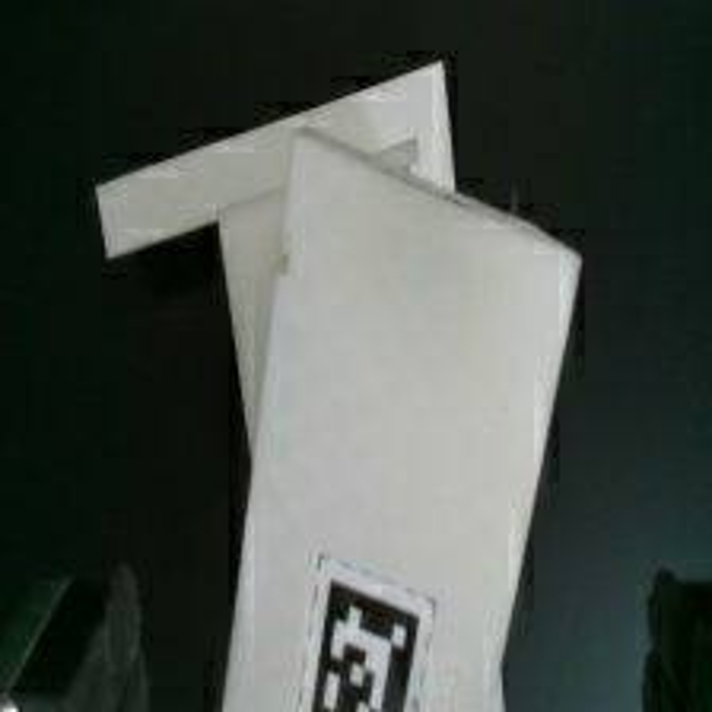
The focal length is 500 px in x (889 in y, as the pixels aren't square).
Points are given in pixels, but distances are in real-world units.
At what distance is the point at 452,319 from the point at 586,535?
23.0 centimetres

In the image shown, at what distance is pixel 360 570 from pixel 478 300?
40 mm

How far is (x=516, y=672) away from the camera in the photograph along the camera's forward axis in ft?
0.98

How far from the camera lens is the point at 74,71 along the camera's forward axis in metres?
0.27

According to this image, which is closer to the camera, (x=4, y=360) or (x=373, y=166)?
(x=373, y=166)

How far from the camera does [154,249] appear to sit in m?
0.28

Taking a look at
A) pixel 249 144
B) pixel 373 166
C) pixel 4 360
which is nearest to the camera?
pixel 373 166

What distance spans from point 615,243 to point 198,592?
0.850 ft

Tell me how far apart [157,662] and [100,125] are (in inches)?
6.88

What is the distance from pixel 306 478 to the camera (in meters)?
0.10

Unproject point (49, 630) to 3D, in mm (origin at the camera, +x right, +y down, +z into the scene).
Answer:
(-42, 21, 68)

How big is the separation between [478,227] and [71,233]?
255 mm

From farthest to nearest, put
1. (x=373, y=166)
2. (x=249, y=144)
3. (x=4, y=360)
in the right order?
(x=4, y=360) → (x=249, y=144) → (x=373, y=166)

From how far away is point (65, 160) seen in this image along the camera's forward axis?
0.27 m

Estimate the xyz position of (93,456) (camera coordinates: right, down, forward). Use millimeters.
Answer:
(-152, 34, 286)

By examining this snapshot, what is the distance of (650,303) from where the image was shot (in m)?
0.28

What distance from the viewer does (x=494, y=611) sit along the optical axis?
107 mm

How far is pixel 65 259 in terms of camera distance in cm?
27.6

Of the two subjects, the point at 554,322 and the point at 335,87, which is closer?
the point at 554,322

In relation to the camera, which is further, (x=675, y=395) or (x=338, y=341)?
(x=675, y=395)

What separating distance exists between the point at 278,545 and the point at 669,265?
25.6 cm

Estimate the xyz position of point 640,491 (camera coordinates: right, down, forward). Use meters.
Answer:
(0.159, 0.045, 0.287)

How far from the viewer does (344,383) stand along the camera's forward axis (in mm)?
101
